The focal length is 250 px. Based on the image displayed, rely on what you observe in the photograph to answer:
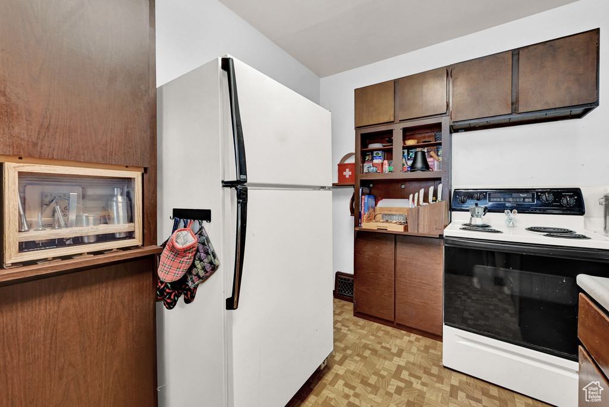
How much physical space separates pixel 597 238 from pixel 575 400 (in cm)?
95

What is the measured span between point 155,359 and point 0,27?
4.76ft

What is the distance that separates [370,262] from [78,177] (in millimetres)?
2263

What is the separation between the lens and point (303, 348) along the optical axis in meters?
1.50

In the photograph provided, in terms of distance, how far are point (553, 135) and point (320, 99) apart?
238 cm

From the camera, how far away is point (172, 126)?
126cm

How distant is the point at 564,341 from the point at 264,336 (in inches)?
68.6

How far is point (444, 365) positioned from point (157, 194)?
2.24 m

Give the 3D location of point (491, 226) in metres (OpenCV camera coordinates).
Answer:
(1.51, 0.18, 2.01)

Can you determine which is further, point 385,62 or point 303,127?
point 385,62

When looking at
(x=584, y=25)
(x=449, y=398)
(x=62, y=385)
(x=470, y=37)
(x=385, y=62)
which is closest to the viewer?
(x=62, y=385)

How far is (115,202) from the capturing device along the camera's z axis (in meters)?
1.15

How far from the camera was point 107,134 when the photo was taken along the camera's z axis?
1.07m

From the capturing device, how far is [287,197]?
135 cm

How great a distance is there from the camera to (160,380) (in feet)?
4.36

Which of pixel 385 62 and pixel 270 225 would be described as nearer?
pixel 270 225

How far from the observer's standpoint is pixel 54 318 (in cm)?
97

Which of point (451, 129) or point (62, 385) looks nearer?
point (62, 385)

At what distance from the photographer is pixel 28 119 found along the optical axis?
0.86 meters

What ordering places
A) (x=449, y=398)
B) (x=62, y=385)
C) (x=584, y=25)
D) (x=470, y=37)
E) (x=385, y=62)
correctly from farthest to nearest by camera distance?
(x=385, y=62), (x=470, y=37), (x=584, y=25), (x=449, y=398), (x=62, y=385)

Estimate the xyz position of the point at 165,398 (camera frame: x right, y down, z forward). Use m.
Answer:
(-0.73, 1.03, 1.31)

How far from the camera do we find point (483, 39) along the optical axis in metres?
2.29

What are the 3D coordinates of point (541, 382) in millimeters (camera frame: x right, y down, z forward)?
(1450, 1094, 1525)
